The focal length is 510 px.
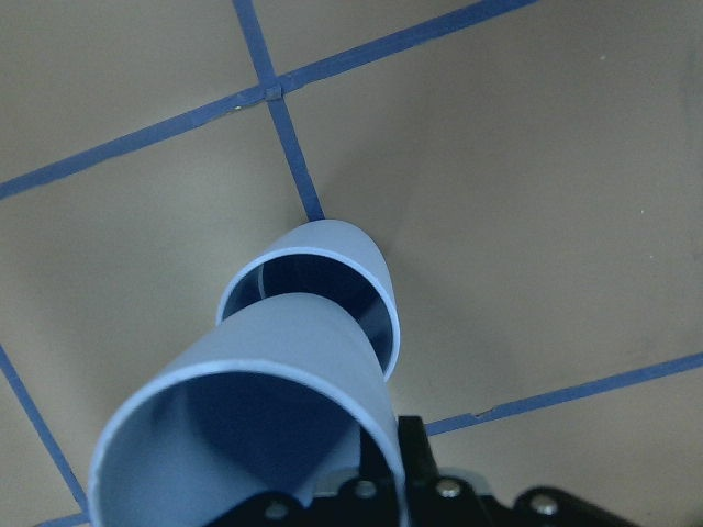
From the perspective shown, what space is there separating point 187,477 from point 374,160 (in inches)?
7.58

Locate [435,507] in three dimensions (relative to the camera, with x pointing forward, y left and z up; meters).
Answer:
(0.107, -0.017, -0.051)

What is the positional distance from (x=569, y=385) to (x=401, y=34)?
23.4 cm

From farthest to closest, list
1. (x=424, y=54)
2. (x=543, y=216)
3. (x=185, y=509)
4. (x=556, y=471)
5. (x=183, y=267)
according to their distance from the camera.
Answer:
(x=556, y=471), (x=183, y=267), (x=543, y=216), (x=424, y=54), (x=185, y=509)

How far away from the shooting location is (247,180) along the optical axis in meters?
0.299

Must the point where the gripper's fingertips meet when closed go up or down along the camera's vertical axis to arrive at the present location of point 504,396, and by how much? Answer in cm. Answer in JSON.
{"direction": "down", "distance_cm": 2.8}

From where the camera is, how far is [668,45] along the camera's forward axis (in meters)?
0.265

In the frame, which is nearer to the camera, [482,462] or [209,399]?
[209,399]

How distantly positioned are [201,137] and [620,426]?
31.7 centimetres

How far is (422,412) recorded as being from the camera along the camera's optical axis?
33.5 cm

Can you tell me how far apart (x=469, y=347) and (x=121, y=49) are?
0.876 ft

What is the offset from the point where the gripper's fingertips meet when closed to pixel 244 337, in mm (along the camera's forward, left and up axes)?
(-22, 41, 38)

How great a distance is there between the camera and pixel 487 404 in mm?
331

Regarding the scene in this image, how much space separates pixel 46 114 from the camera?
295mm

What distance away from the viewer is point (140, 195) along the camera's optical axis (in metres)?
0.306

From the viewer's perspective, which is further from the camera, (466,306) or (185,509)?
(466,306)

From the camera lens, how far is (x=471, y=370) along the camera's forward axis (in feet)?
1.065

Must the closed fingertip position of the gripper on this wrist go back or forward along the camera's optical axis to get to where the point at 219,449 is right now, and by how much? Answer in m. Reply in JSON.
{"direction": "forward", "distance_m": 0.020}

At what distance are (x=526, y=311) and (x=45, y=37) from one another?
31.9 cm

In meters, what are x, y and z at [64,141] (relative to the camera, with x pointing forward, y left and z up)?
(0.299, 0.170, 0.072)

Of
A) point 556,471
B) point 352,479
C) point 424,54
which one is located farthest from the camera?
point 556,471

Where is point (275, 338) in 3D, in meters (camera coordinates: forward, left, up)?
(0.138, 0.021, -0.020)

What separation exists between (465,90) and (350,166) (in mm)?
75

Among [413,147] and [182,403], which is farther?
[413,147]

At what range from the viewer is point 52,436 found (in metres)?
0.359

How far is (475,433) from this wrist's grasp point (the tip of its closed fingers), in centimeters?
19.7

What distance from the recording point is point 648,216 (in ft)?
0.954
